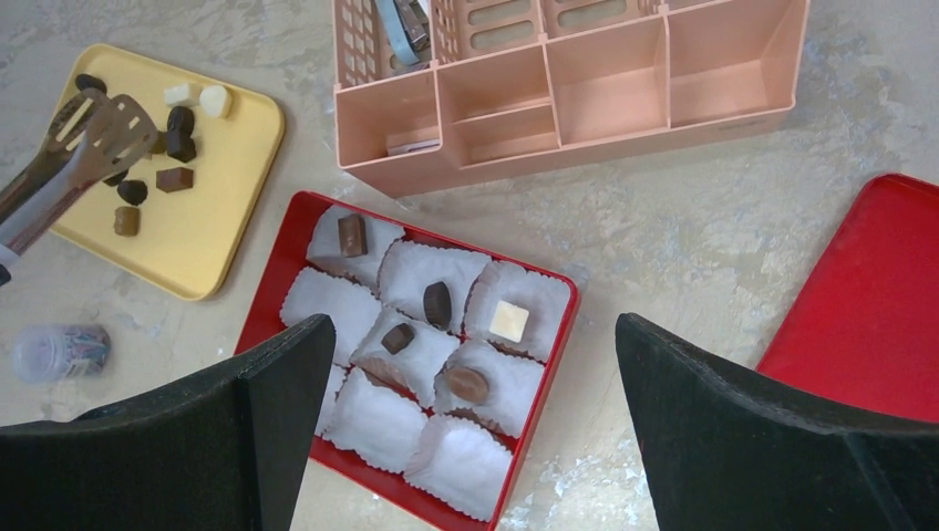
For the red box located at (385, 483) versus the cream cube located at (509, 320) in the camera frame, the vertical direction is down.
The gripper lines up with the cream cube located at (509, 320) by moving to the right.
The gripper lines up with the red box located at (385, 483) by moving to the left.
